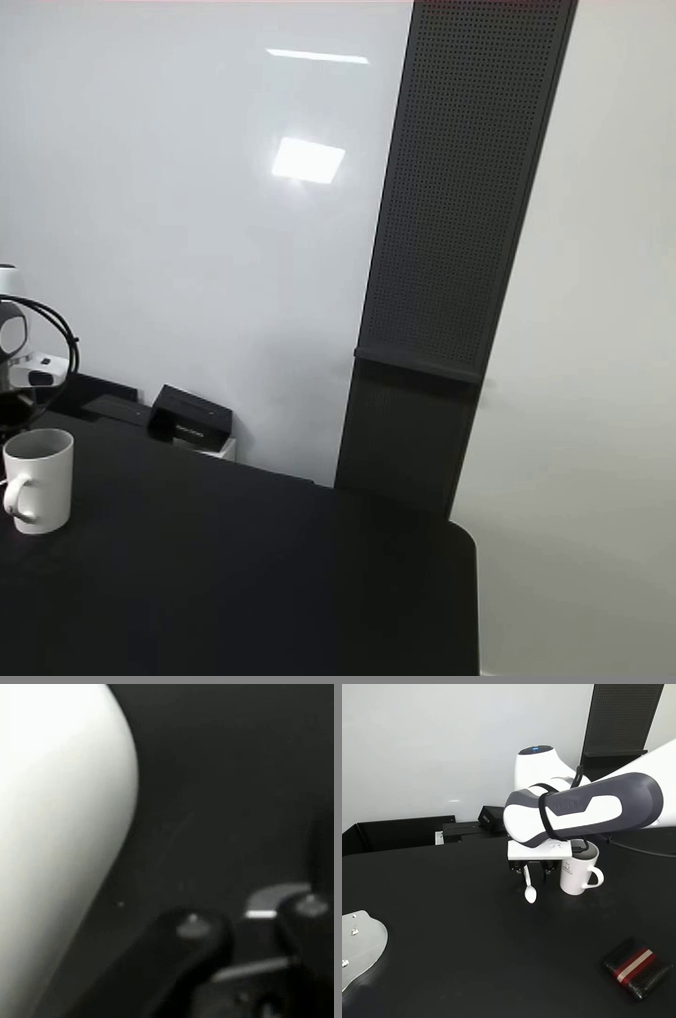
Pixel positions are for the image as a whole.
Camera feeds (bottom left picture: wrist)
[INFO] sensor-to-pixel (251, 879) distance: 17.5cm.
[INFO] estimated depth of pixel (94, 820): 14.8cm.
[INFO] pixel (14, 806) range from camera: 12.1cm.
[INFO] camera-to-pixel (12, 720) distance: 13.1cm.
